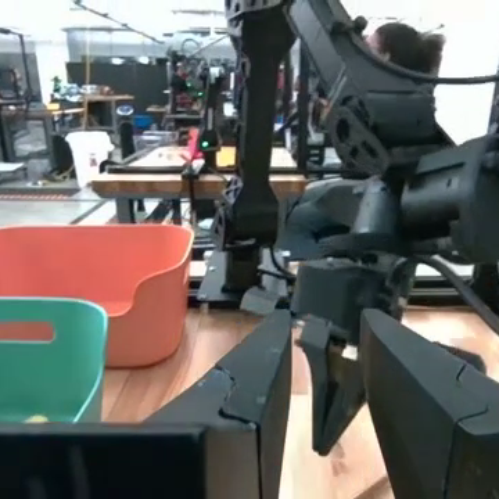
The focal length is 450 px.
Q: To grab the teal bin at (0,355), do I steer left or right?
A) right B) left
A: B
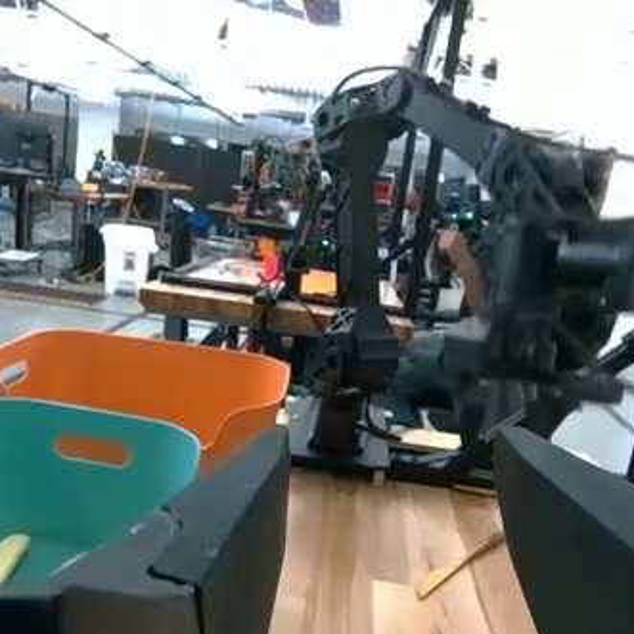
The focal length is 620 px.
Q: To grab the teal bin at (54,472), do I steer left or right?
A) right B) left
A: B
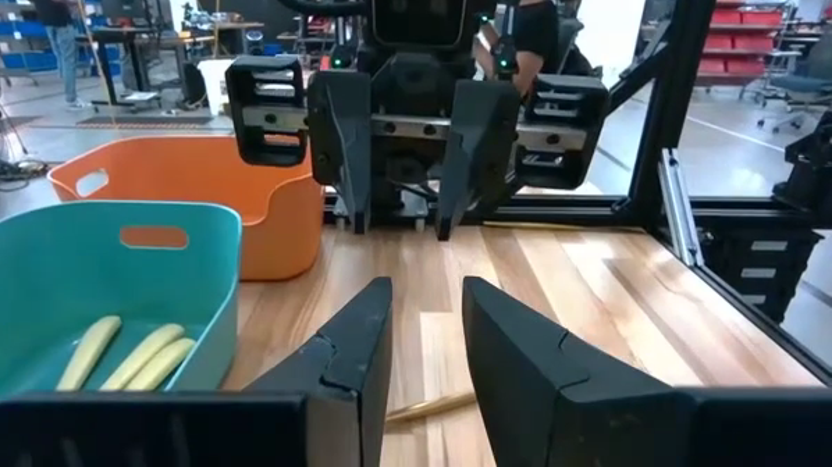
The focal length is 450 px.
Q: To grab the teal bin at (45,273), do I steer left or right?
A) right B) left
A: B
